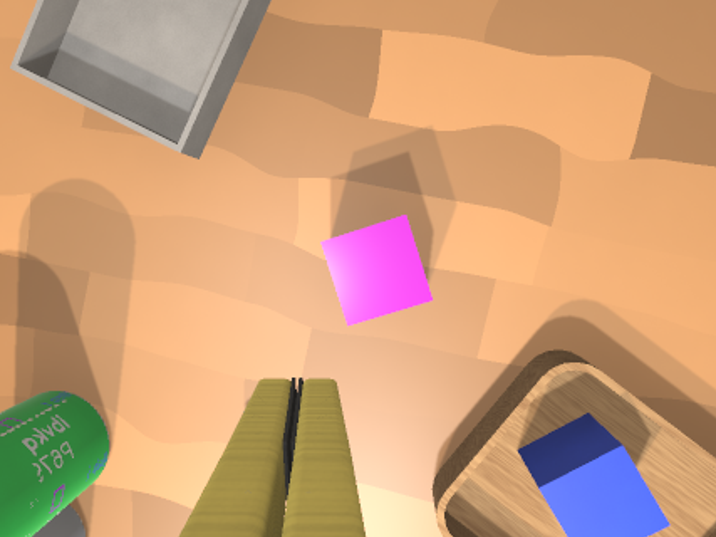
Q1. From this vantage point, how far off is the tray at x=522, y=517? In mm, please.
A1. The tray at x=522, y=517 sits about 323 mm away.

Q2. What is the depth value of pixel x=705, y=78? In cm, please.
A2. 30.0 cm from the camera.

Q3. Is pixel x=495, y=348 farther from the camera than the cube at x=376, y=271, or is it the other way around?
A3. Pixel x=495, y=348 is deeper.

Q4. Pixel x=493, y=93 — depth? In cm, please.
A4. About 30.7 cm from the camera.

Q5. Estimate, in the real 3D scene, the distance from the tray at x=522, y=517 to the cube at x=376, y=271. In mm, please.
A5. approx 176 mm

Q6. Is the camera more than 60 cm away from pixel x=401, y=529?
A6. no

